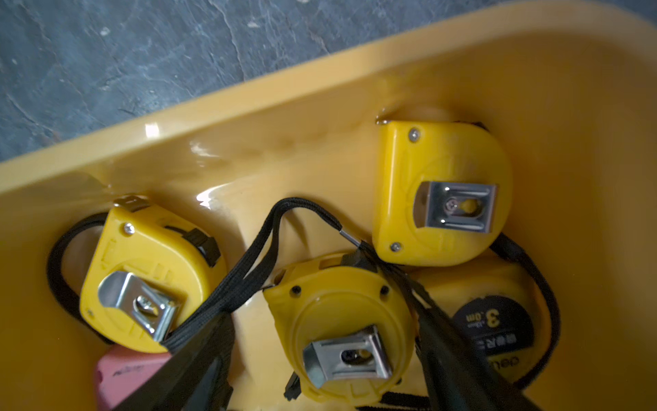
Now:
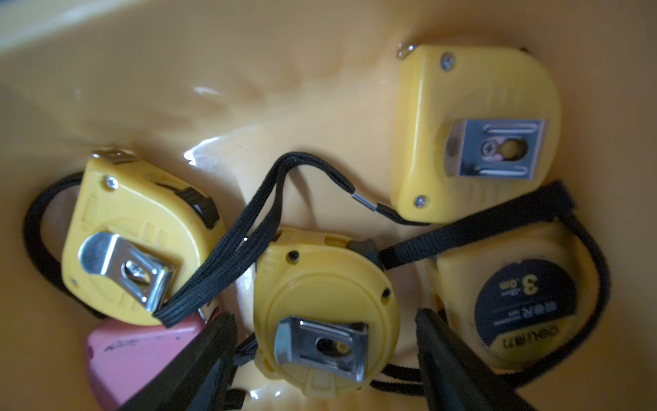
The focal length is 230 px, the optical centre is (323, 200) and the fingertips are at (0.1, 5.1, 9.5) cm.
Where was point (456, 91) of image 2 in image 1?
[422, 159]
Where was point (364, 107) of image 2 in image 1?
[350, 160]
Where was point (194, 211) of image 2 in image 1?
[198, 252]
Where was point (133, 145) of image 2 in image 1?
[148, 192]
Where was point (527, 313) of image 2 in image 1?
[491, 344]
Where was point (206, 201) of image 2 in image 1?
[209, 241]
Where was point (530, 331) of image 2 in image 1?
[494, 360]
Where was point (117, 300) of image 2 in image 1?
[128, 330]
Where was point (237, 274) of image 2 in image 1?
[237, 305]
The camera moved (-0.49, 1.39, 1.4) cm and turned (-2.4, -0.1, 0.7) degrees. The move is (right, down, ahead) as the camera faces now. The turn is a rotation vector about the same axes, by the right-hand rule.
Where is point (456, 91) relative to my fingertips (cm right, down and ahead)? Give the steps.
Match in image 1: (422, 159)
Lens distortion: small
Without the rotation = (422, 159) rotated by (2.4, 0.1, -0.7) degrees = (423, 148)
Disparity in y = 148 − 91 = 57 px
Pixels from centre = 148 − 200 = -52 px
Depth = (focal length × move down − pixels from centre × move ahead) / disparity = (230 × 1.39 − (-52) × 1.4) / 57 = (319.7 − (-72.8)) / 57 = 392.5 / 57 = 6.9 cm
Right of the camera ≈ 4.0 cm
Down from the camera ≈ -3.0 cm
Offset = (right, down, depth) − fingertips = (4.0, -3.0, 6.9) − (0.1, 5.1, 9.5) = (3.9, -8.1, -2.6) cm
Is that point where the fingertips would close? no
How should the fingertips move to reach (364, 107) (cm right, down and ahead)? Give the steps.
Match in image 1: (350, 160)
Lens distortion: small, but non-square pixels can throw off triangulation
Depth by eye ≈ 10.0 cm
Right of the camera ≈ 1.8 cm
Down from the camera ≈ -3.7 cm
Offset = (right, down, depth) − fingertips = (1.8, -3.7, 10.0) − (0.1, 5.1, 9.5) = (1.7, -8.8, 0.5) cm
Is that point where the fingertips would close? no
